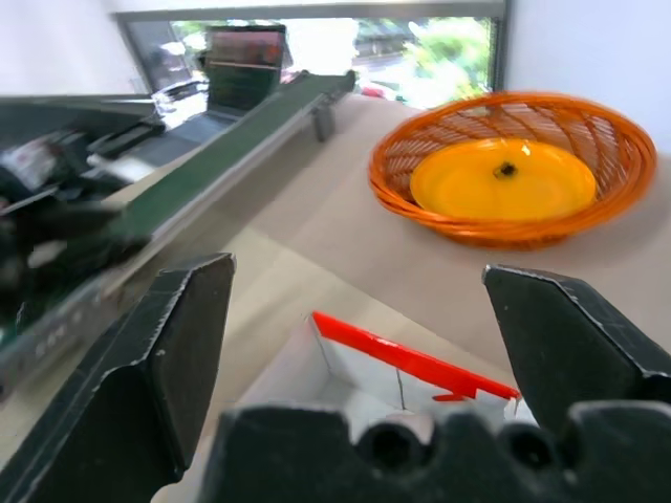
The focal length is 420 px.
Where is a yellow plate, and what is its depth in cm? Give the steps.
Pixel: (499, 178)
Endpoints: (412, 176), (595, 182)
Span in pixels = sqrt((595 - 412)^2 + (182 - 176)^2) = 183 px
True span: about 18.4 cm
Distance from the camera = focal length * true span / span in pixels = 420 * 18.4 / 183 = 42.2 cm
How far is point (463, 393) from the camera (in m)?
0.240
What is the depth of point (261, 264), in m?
0.471
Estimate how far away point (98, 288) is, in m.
0.375
